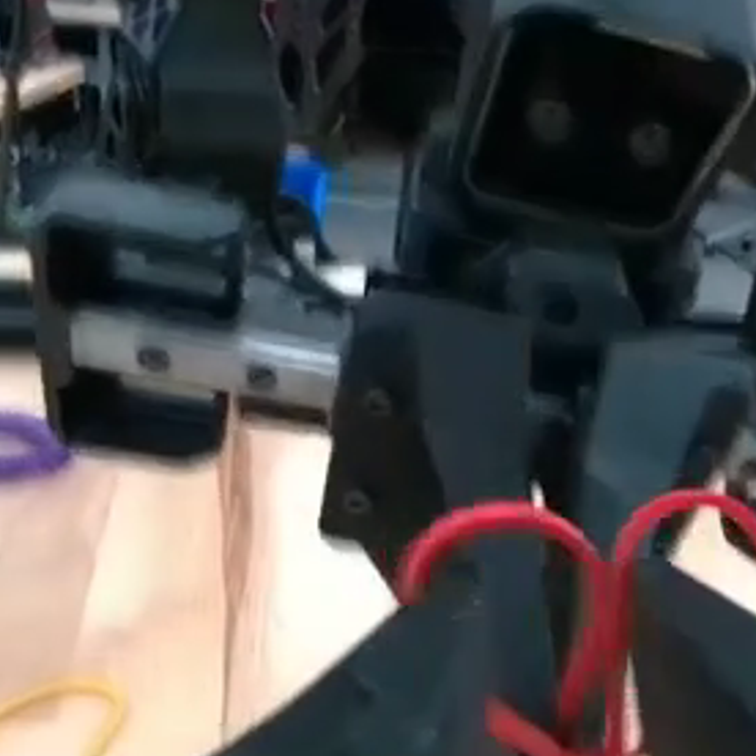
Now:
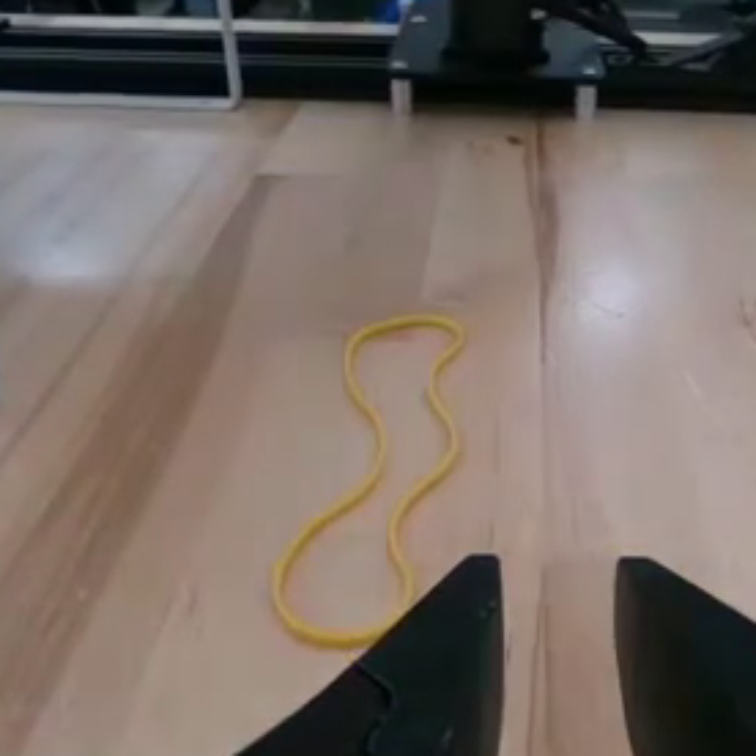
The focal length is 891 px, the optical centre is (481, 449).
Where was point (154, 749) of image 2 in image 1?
out of view
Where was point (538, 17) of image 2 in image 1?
[235, 271]
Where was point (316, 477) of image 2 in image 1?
out of view
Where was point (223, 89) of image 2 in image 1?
out of view
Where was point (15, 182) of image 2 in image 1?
out of view
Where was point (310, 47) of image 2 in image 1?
out of view
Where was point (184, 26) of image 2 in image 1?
out of view
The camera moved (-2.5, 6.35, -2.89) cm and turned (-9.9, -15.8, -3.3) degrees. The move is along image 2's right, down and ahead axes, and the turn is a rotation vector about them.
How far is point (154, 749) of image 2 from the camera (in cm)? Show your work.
Same point in image 1: out of view, so can't triangulate
Depth by eye ~ 18.9 cm
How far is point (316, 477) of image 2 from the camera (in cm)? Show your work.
Same point in image 1: out of view, so can't triangulate
Depth by eye ~ 25.9 cm
